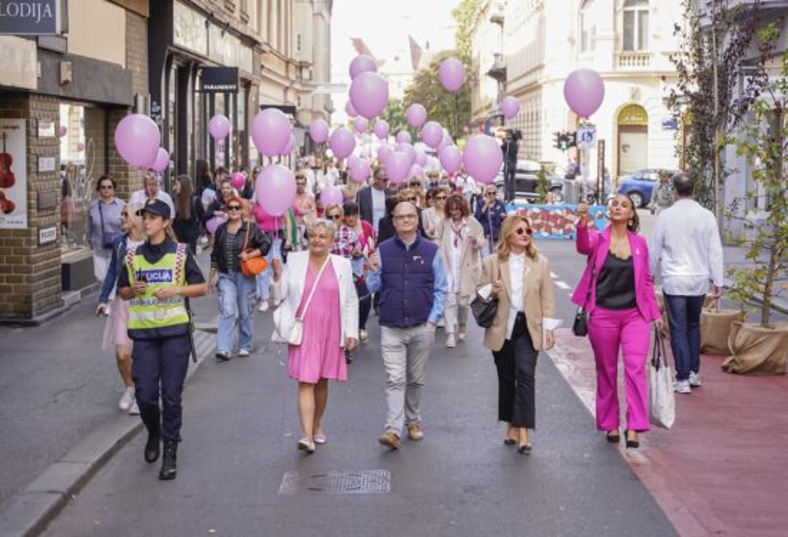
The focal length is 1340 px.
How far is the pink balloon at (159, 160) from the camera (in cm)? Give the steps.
Edge pixels: (166, 149), (155, 172)
Physical span ≈ 34.4 cm
Span in pixels = √((166 − 155)² + (172 − 149)²) = 25 px
Depth = focal length × physical span ÷ span in pixels = 1340 × 34.4 ÷ 25 = 1843.8 cm
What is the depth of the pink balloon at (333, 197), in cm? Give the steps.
Edge pixels: (320, 197), (343, 197)
Physical span ≈ 32.5 cm
Span in pixels = 343 − 320 = 23 px
Depth = focal length × physical span ÷ span in pixels = 1340 × 32.5 ÷ 23 = 1893.5 cm
